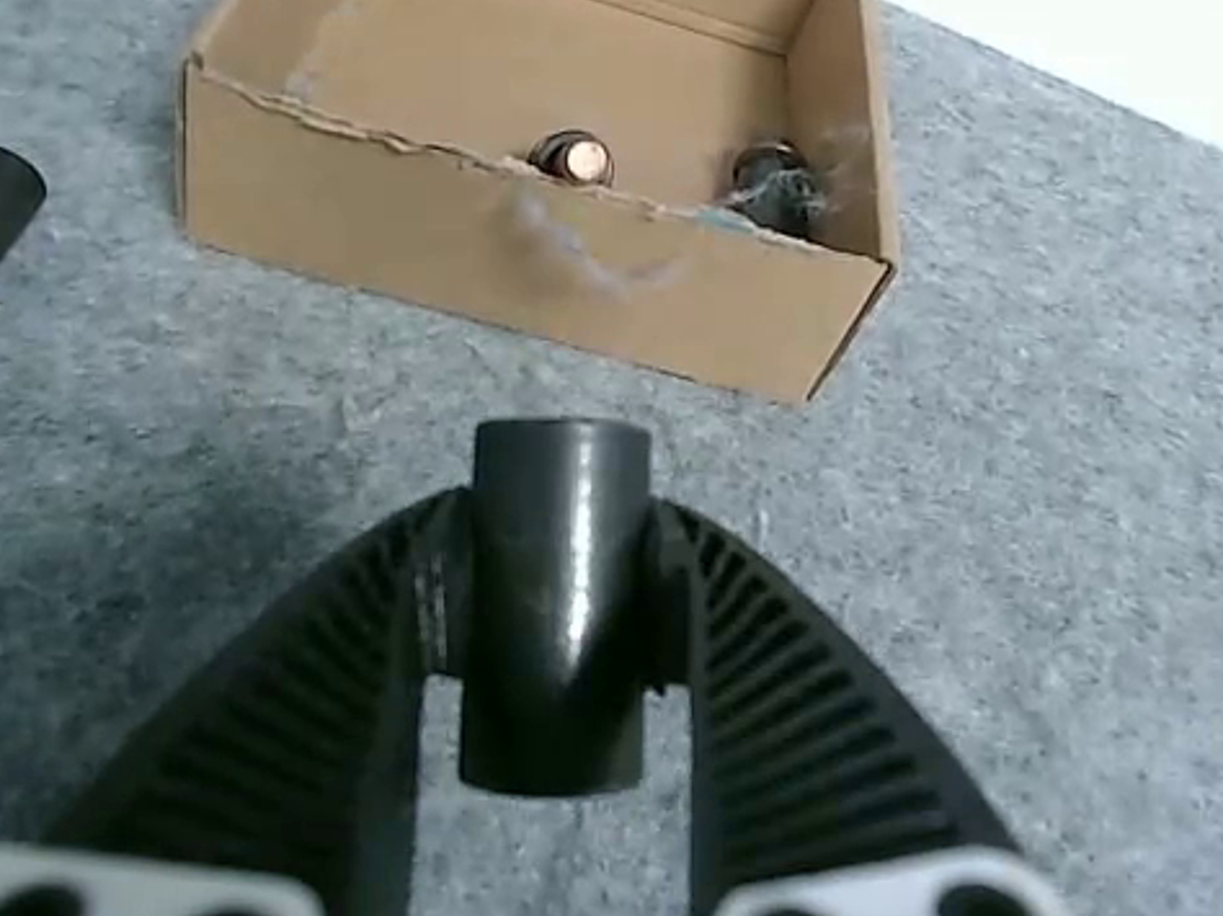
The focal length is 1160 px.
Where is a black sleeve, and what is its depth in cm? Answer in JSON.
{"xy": [553, 682], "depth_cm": 11.6}
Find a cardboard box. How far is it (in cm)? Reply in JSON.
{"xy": [512, 238], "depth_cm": 24.5}
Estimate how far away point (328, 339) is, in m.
0.252
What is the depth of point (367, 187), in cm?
23.9
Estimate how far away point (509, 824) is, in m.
0.193
